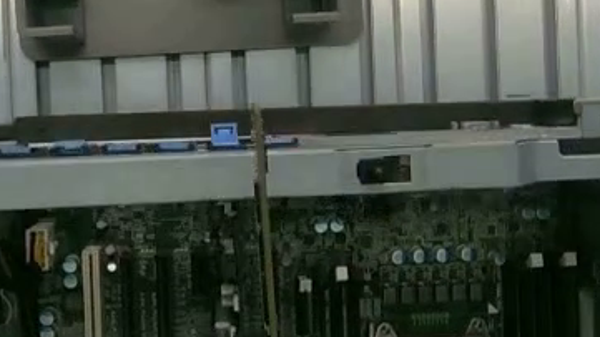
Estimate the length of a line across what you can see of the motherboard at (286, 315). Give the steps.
Actual size ≈ 31.9 cm
Opposite edges: (37, 315), (575, 315)
Apparent size = 575 − 37 = 538 px
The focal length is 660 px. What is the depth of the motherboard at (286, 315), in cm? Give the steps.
Distance = focal length × actual size ÷ apparent size = 660 × 31.9 ÷ 538 = 39.1 cm
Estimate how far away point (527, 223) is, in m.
0.395
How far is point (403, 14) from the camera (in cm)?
41.0
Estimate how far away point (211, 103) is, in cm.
40.4
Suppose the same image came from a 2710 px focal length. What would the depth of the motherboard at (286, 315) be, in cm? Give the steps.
Distance = focal length × actual size ÷ apparent size = 2710 × 31.9 ÷ 538 = 160.7 cm
